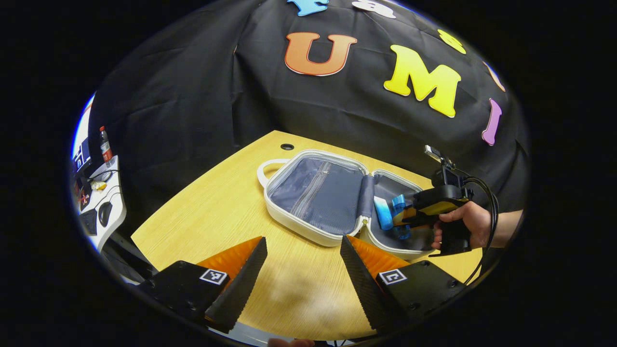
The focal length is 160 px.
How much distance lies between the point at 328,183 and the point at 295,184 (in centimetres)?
8.4

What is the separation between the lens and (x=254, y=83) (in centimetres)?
56.2

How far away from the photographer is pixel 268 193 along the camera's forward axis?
296 millimetres

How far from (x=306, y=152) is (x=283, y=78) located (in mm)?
424

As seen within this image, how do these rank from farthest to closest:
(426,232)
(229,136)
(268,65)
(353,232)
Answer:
1. (229,136)
2. (268,65)
3. (426,232)
4. (353,232)

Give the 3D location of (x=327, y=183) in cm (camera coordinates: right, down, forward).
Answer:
(4.7, 2.1, 37.1)

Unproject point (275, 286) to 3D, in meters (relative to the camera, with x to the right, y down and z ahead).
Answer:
(-0.051, 0.204, 0.188)

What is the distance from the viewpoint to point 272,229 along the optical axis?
28.5 centimetres

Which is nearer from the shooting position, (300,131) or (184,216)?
(184,216)

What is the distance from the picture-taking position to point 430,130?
18.22 inches

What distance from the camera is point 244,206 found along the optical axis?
318 millimetres

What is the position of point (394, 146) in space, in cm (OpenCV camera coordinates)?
(37.3, -14.4, 57.6)

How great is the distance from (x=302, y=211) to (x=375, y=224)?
0.612 ft

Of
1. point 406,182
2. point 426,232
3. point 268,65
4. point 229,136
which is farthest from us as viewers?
point 229,136

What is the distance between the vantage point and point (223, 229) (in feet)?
0.842

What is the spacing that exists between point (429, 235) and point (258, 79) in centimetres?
89.4

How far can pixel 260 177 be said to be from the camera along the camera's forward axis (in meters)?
0.347

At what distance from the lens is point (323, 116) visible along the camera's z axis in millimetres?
606

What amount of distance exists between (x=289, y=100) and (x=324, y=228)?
1.959ft

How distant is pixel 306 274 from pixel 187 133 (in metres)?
0.752

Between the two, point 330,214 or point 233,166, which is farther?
point 233,166

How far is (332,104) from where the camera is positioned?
1.846ft
